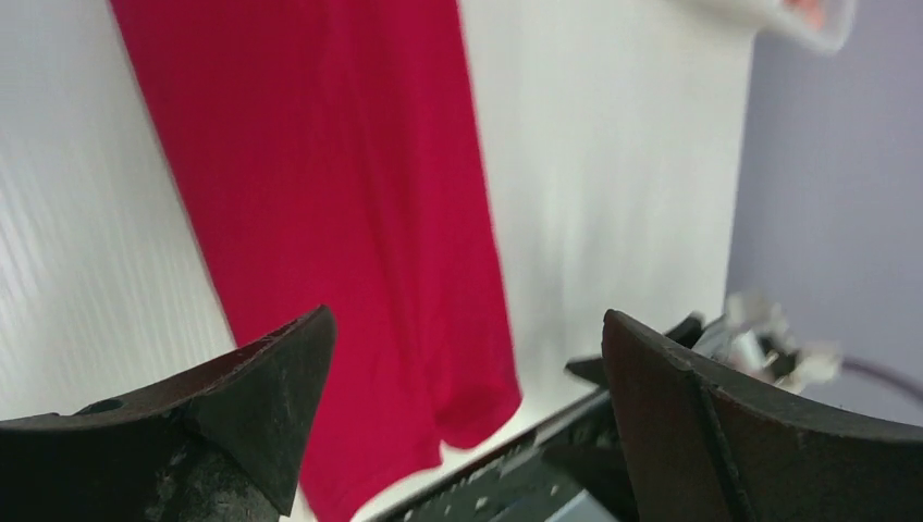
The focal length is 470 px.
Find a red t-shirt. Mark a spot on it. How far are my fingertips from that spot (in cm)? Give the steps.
Where the fingertips would meet: at (465, 320), depth ~ 14.9 cm
Red t-shirt: at (309, 92), depth ~ 28.3 cm
Ahead = object depth - fingertip depth = 28.3 - 14.9 = 13.4 cm
Right of the fingertips ~ -9.6 cm
Down from the fingertips ~ -12.2 cm
Distance = sqrt(ahead**2 + right**2 + down**2) = sqrt(13.4**2 + (-9.6)**2 + (-12.2)**2) = 20.5 cm
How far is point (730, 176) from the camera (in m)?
0.671
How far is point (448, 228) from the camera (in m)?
0.368
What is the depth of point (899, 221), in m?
0.577
